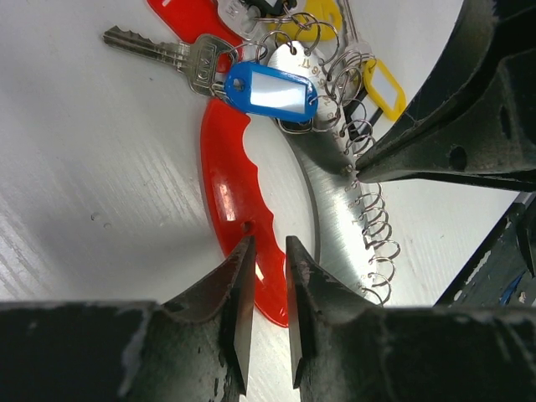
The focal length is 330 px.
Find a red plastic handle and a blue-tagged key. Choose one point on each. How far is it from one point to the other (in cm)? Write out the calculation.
Red plastic handle: at (240, 213), depth ≈ 15.2 cm
Blue-tagged key: at (257, 90), depth ≈ 14.5 cm
Difference in the image plane ≈ 5.6 cm
Depth difference = 15.2 − 14.5 = 0.7 cm
Straight-line distance = √(difference in the image plane² + depth difference²) = √(5.6² + 0.7²) = 5.6 cm
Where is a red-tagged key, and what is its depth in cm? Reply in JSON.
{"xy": [190, 18], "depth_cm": 13.3}
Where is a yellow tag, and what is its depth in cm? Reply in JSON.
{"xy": [382, 87], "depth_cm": 20.0}
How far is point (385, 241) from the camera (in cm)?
21.5
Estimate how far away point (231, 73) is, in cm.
14.0
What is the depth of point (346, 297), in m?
0.080
